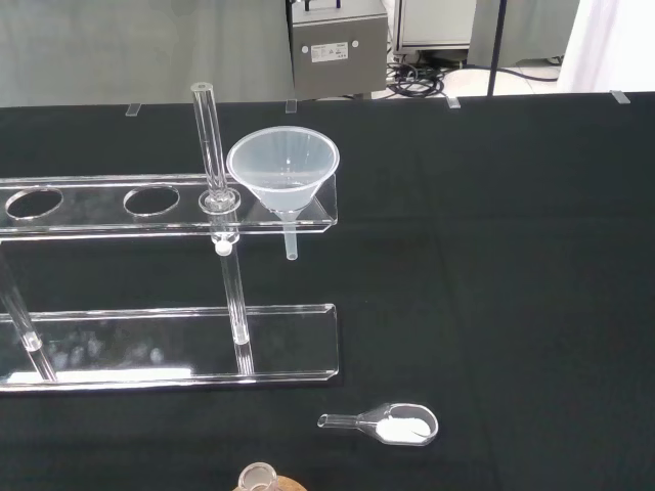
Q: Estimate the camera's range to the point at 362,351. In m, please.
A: 0.64 m
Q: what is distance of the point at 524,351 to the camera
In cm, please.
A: 64 cm
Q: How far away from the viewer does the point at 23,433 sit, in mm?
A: 569 mm
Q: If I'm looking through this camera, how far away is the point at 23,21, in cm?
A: 146 cm
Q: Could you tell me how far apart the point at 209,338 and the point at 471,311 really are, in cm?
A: 28 cm
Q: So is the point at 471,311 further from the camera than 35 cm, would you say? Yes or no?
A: yes
